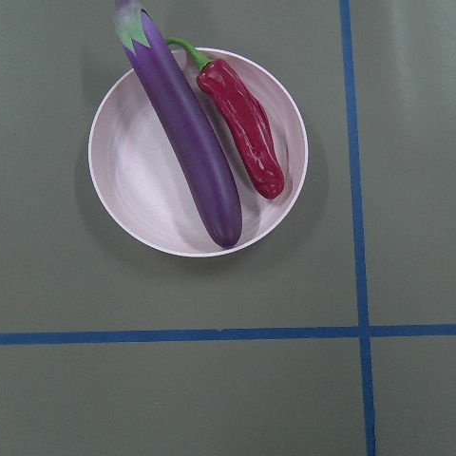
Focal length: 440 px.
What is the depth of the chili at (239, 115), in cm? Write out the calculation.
True span: about 14.9 cm
Opposite edges: (201, 51), (283, 188)
Span in the image = sqrt((283 - 201)^2 + (188 - 51)^2) = 160 px
Depth = focal length * true span / span in the image = 440 * 14.9 / 160 = 41.0 cm
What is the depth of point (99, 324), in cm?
40.1
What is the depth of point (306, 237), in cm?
42.2
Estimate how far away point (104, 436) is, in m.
0.386
